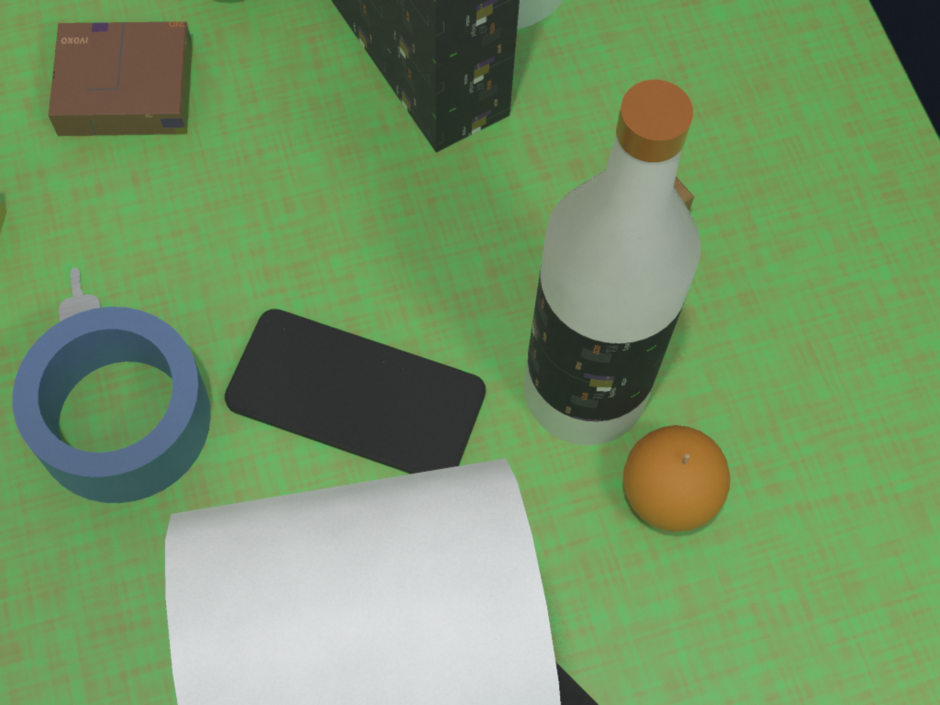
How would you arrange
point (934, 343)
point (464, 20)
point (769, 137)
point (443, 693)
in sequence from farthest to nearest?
point (769, 137)
point (934, 343)
point (464, 20)
point (443, 693)

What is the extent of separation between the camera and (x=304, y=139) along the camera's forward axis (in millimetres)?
914

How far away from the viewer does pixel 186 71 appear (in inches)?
36.10

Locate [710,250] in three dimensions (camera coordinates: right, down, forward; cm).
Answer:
(15.4, -6.6, 88.8)

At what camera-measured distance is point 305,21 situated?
0.953m

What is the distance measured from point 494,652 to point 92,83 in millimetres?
598

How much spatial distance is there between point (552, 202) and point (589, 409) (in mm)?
177

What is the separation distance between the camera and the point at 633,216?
62.2 centimetres

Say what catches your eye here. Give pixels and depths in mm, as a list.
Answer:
- phone (355,394): 833 mm
- bottle (614,277): 648 mm

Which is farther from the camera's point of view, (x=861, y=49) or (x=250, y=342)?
(x=861, y=49)

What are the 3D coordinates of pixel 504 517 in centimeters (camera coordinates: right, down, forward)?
(1.1, 5.3, 44.3)

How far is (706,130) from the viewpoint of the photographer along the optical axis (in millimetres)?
924

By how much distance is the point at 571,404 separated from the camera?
779mm

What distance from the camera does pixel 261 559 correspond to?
43.5 centimetres

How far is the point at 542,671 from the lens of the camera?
428 millimetres

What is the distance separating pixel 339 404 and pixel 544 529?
14.3 centimetres

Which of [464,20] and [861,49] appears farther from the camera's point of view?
[861,49]

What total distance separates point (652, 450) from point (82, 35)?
46.5 cm
